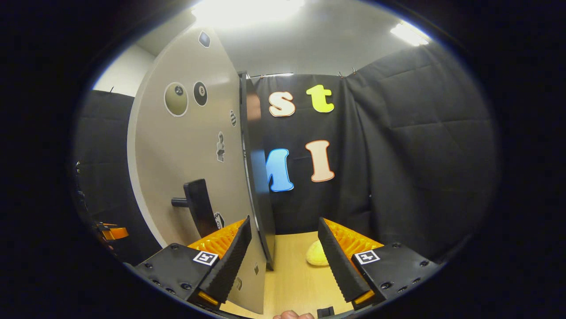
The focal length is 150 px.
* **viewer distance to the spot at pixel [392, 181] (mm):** 631
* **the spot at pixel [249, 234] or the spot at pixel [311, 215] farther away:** spot at pixel [311, 215]
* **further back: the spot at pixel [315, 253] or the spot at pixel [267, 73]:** spot at pixel [267, 73]
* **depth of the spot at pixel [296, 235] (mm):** 803
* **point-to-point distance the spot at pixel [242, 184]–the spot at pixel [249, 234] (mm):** 216
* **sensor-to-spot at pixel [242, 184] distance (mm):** 346
